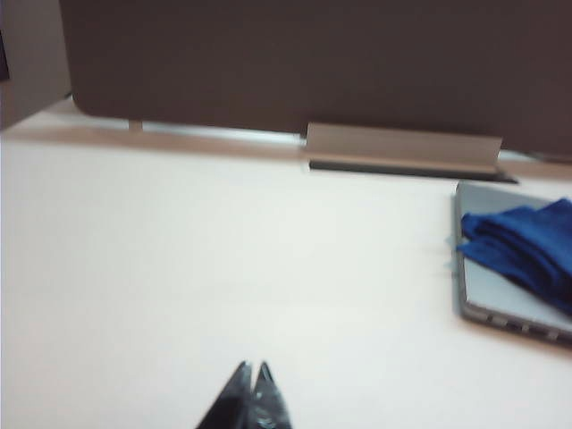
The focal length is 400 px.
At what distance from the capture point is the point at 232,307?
0.352m

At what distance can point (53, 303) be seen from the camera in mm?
335

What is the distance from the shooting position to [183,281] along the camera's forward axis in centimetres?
37.7

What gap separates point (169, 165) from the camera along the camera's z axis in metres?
0.622

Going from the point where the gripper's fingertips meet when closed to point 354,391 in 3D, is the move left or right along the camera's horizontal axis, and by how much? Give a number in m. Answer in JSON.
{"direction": "right", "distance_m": 0.052}

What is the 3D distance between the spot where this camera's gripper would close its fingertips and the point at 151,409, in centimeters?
20.1

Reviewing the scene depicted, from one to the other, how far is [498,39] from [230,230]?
57.7 cm

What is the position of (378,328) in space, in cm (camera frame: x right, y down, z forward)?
(7.2, 9.6, 34.5)

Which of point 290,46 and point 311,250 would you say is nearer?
point 311,250

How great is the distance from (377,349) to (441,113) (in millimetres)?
571

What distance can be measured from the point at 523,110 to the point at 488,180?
172mm

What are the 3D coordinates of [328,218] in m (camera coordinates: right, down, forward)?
(0.045, 0.004, 0.520)

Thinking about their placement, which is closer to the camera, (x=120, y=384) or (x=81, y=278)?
(x=120, y=384)

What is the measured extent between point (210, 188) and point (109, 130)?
1.001 feet

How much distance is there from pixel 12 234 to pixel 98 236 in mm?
83

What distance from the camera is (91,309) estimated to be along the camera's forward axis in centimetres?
33.3

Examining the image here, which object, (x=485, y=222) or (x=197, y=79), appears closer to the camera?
(x=485, y=222)

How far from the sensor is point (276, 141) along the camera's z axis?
0.789 m

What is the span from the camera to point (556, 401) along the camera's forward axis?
0.965 feet

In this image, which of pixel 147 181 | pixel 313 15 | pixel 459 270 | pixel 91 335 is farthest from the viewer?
pixel 313 15

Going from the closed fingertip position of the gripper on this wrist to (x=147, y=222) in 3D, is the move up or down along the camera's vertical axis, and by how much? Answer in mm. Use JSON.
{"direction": "up", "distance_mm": 30}

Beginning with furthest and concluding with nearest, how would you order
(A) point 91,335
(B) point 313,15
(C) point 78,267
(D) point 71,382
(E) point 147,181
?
1. (B) point 313,15
2. (E) point 147,181
3. (C) point 78,267
4. (A) point 91,335
5. (D) point 71,382

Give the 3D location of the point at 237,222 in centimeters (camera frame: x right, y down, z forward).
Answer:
(-6.8, 0.8, 48.7)

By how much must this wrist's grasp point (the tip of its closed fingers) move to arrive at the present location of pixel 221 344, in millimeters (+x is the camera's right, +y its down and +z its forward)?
(-46, 61, 217)

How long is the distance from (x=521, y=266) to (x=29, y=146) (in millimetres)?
698

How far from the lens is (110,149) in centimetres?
65.6

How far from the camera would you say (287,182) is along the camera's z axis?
61.0 cm
